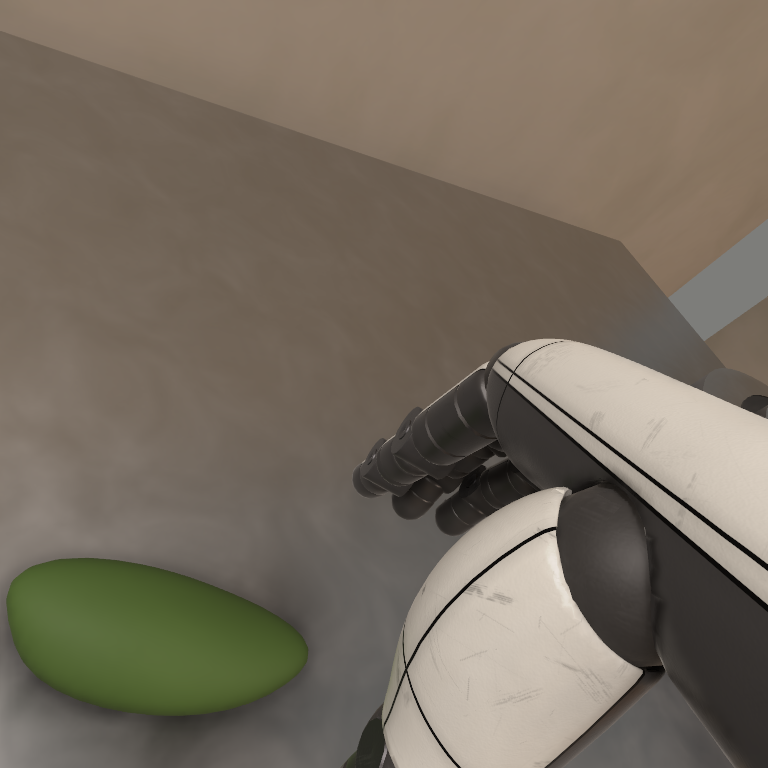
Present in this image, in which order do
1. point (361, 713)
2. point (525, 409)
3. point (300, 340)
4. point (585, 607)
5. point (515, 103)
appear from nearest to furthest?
point (585, 607), point (525, 409), point (361, 713), point (300, 340), point (515, 103)

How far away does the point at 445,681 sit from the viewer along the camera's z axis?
103mm

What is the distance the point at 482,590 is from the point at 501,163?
109.3cm

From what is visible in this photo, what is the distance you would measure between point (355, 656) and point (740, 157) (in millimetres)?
1668

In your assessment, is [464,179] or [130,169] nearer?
[130,169]

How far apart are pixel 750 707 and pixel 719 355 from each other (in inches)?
154.99

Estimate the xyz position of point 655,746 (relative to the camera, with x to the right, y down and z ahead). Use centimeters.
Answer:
(18.5, 24.6, 38.1)

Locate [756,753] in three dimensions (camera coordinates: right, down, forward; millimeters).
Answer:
(47, 46, 70)

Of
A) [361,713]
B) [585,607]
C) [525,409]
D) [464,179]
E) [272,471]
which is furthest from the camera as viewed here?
[464,179]

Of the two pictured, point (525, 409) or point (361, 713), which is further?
point (361, 713)

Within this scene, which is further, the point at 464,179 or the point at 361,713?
the point at 464,179

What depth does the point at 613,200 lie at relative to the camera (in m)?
1.365

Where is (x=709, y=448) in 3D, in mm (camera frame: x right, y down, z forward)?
(52, 10, 90)

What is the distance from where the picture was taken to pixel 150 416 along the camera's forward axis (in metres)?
0.314

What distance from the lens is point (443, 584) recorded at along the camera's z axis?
10.9 centimetres

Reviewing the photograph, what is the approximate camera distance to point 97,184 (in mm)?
403

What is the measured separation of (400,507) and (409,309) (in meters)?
0.297

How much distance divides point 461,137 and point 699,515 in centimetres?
99.5

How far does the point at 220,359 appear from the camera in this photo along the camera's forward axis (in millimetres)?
369

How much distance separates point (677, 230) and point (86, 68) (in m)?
1.650

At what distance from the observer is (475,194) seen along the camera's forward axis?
2.838 feet

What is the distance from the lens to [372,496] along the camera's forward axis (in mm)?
273

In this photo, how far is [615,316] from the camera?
2.931 ft
